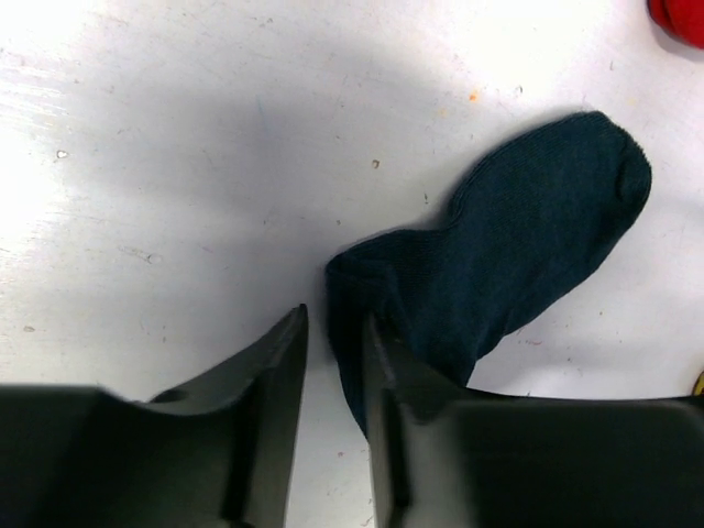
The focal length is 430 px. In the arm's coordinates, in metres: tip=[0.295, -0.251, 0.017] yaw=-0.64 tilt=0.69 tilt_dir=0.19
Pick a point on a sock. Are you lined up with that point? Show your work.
Sock: at (534, 219)
Where the gripper would land if lowered straight down: (329, 313)
Error right in the picture: about 0.090 m
Error up in the picture: about 0.025 m
Picture right, in the arm's axes = (cos(yaw), sin(yaw)) = (cos(-0.64), sin(-0.64)) = (0.802, -0.597)
Picture up, in the arm's axes = (-sin(yaw), cos(yaw)) = (0.597, 0.802)
Move = error right * picture right + error up * picture up = 0.090 * (0.802, -0.597) + 0.025 * (0.597, 0.802) = (0.087, -0.034) m
Goal = tip + move = (0.295, -0.251) + (0.087, -0.034) = (0.382, -0.285) m
Length of the move = sqrt(0.087^2 + (-0.034)^2) = 0.093 m
Lined up (within 0.02 m)? 0.093 >= 0.02, so no
